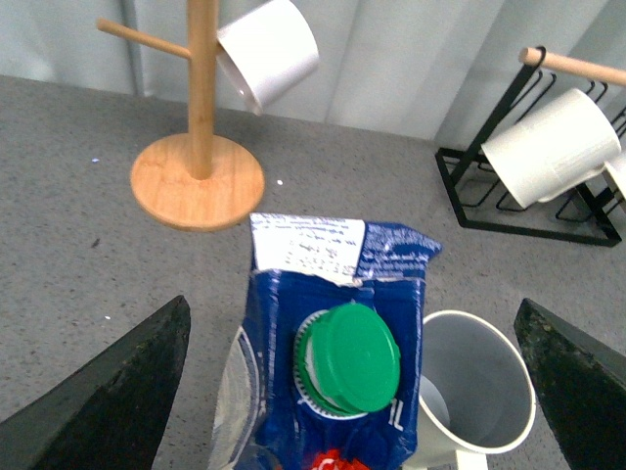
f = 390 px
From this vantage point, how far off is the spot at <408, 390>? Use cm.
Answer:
11.7 cm
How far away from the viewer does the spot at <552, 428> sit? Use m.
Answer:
0.088 m
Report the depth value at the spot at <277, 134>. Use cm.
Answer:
48.6 cm
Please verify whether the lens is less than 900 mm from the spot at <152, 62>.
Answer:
yes
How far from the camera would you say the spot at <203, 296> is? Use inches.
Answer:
12.9 in
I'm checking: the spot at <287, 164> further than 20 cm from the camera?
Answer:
yes
